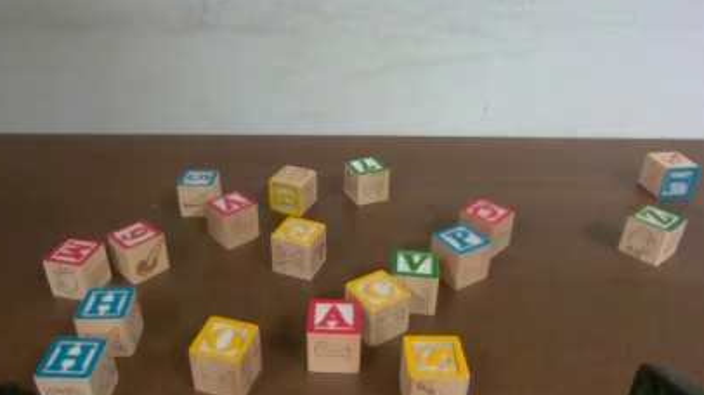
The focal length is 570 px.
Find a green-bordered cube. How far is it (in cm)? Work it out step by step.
Position in the image: (415, 264)
Edge pixels: (416, 250), (416, 312)
Size in the image = 312 - 250 = 62 px
Actual size: about 4.0 cm
Depth = focal length * actual size / size in the image = 570 * 4.0 / 62 = 36.8 cm
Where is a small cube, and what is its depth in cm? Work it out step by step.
Position in the image: (436, 366)
Edge pixels: (401, 376), (469, 376)
Size in the image = 469 - 401 = 68 px
Actual size: about 3.4 cm
Depth = focal length * actual size / size in the image = 570 * 3.4 / 68 = 28.5 cm
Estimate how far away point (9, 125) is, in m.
0.639
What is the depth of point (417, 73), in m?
0.585
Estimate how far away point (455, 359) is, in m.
0.292
